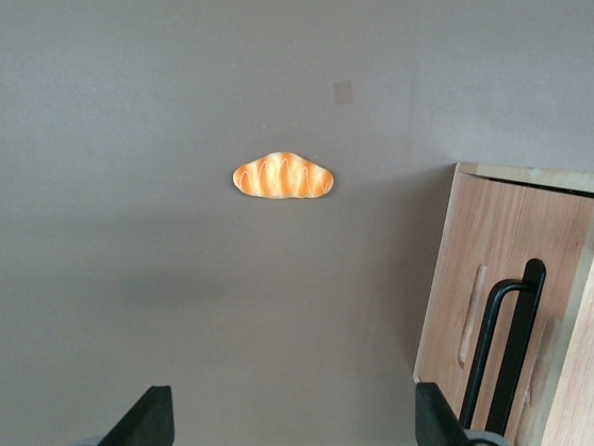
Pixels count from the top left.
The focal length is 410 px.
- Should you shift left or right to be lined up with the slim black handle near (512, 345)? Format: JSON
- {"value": "right"}
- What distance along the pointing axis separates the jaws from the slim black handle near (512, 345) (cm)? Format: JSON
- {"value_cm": 18.9}
